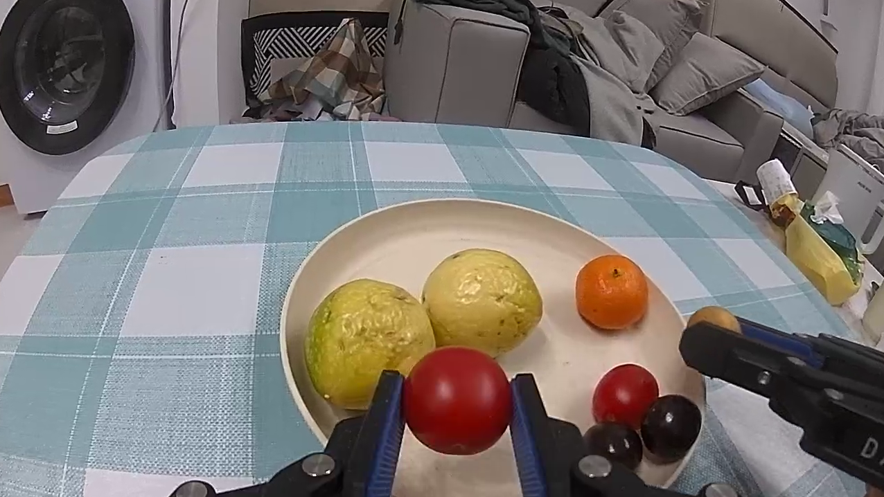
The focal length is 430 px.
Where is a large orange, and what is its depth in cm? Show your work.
Location: (612, 288)
Edge pixels: (611, 254), (611, 329)
Size in the image = 329 - 254 = 75 px
Physical size ≈ 3.9 cm
Distance from the camera = focal length * physical size / size in the image = 430 * 3.9 / 75 = 22.4 cm
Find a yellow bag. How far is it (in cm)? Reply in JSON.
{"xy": [808, 250], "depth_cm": 47.8}
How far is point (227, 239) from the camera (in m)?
0.231
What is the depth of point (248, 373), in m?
0.167
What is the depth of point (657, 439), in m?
0.141
